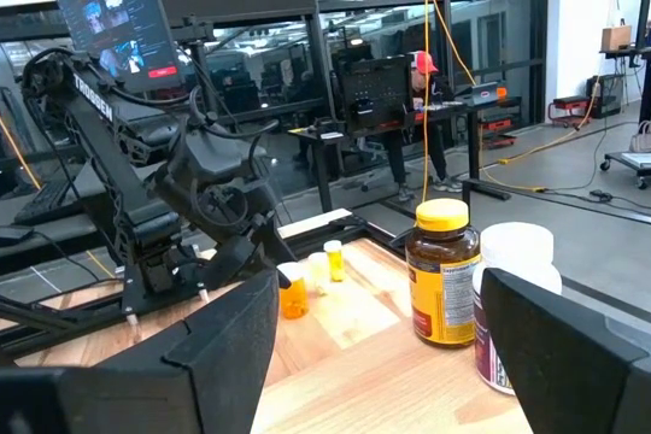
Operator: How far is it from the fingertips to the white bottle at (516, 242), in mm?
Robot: 209 mm
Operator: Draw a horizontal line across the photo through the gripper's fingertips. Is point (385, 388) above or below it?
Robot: below
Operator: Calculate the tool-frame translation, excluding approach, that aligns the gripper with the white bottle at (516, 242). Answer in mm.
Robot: right by 110 mm, down by 63 mm
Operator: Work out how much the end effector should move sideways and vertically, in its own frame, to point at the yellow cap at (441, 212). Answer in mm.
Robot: right by 70 mm, down by 64 mm
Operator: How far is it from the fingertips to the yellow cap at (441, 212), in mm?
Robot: 250 mm
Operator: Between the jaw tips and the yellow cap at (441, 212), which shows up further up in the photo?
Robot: the yellow cap at (441, 212)
